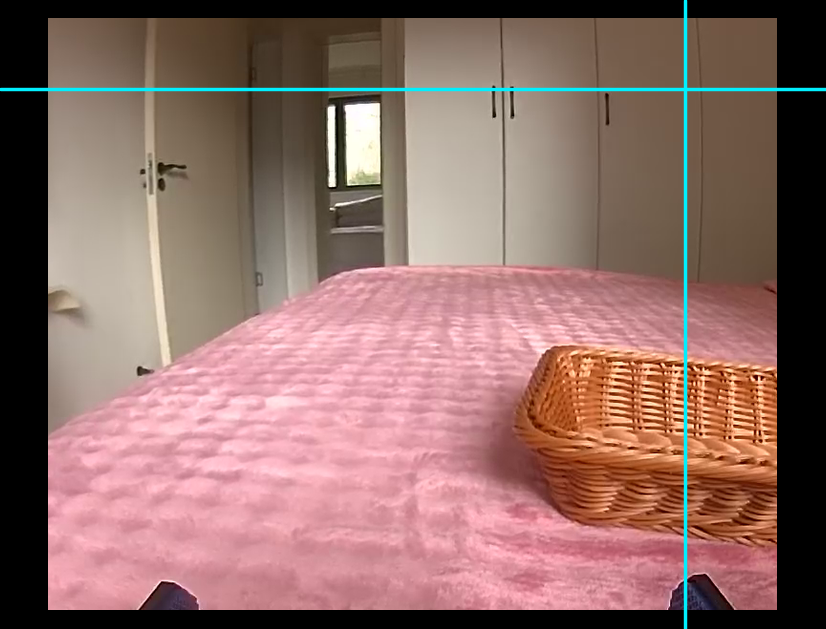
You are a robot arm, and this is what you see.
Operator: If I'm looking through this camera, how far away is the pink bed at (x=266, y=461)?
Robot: approximately 38 centimetres
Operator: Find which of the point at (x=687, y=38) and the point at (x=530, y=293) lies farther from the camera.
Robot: the point at (x=687, y=38)
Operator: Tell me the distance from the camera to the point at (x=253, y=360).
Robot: approximately 66 centimetres
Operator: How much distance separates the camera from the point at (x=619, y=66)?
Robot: approximately 201 centimetres
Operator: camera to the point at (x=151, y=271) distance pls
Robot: approximately 220 centimetres
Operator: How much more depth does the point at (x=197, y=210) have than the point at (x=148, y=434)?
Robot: approximately 207 centimetres
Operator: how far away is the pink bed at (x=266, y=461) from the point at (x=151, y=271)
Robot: approximately 206 centimetres
